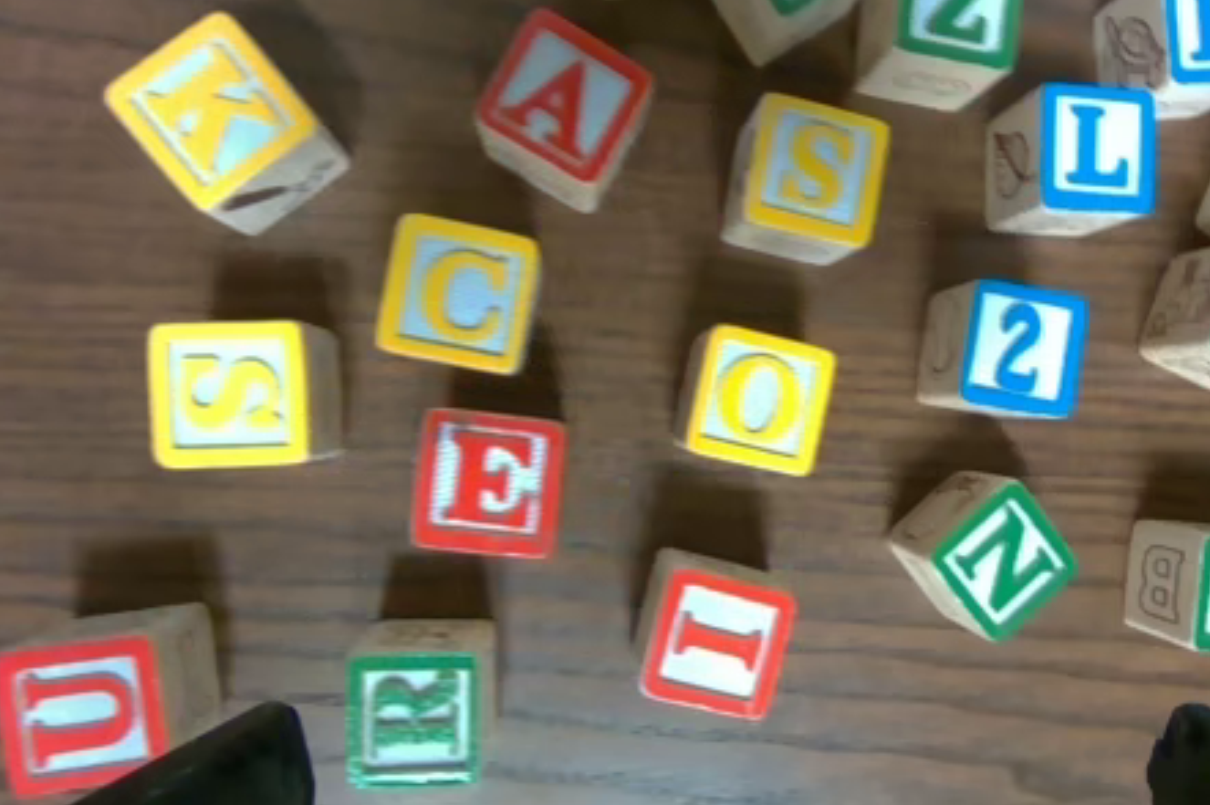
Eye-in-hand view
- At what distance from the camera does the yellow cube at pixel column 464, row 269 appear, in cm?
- About 18.9 cm
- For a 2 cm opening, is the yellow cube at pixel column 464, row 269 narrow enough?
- No
